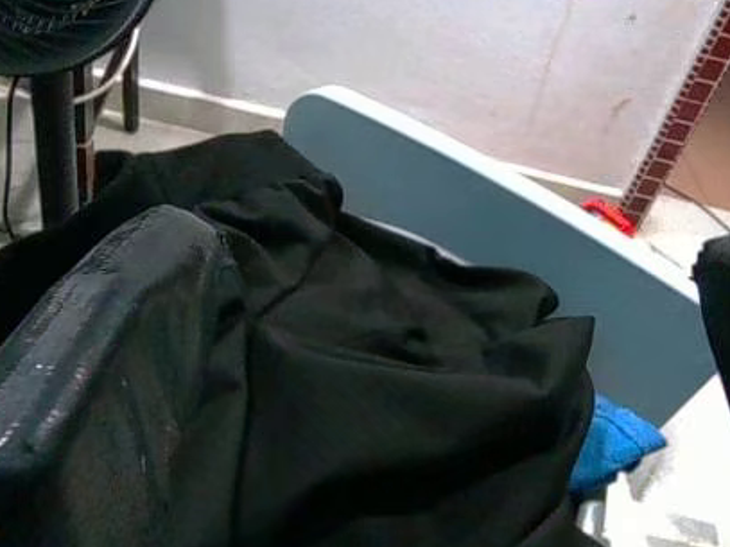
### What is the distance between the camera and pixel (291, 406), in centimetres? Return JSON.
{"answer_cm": 32.4}

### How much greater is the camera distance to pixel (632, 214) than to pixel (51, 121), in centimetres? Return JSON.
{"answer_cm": 75.7}

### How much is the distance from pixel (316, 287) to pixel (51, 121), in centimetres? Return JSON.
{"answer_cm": 45.7}

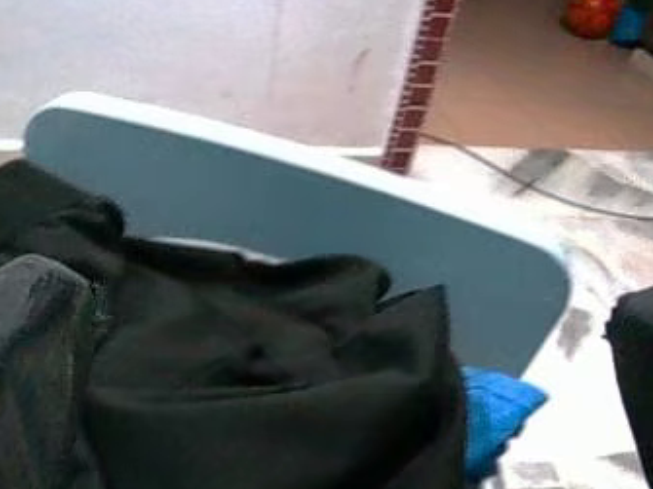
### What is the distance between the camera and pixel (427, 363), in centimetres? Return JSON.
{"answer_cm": 35.3}

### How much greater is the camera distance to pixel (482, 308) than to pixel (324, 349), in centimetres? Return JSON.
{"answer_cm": 8.0}

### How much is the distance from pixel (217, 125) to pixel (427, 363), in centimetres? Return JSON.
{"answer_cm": 22.8}

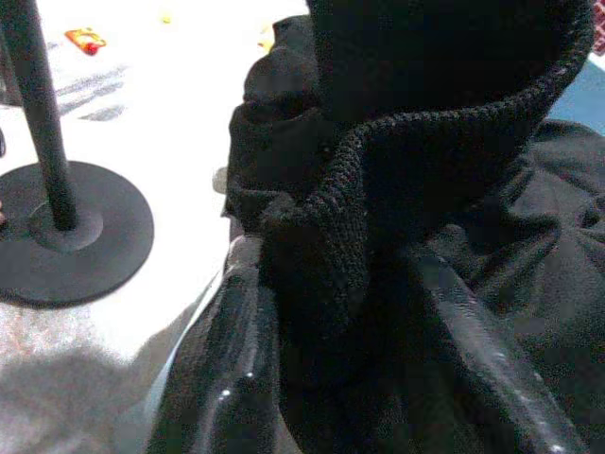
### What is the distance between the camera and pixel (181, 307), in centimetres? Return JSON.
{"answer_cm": 68.2}

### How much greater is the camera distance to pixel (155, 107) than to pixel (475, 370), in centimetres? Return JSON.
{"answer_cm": 81.2}

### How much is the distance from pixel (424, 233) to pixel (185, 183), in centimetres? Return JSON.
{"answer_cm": 78.3}

